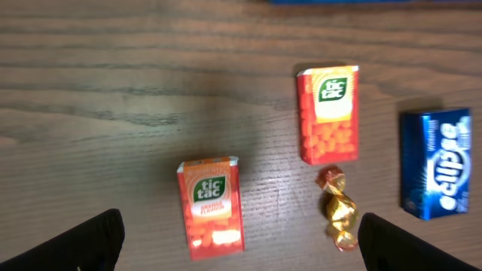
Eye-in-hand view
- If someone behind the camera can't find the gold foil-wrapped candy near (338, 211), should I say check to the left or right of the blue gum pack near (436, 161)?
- Left
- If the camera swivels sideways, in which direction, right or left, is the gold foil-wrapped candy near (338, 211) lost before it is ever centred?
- Left
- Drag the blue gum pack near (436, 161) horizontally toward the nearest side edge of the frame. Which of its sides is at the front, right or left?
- Right
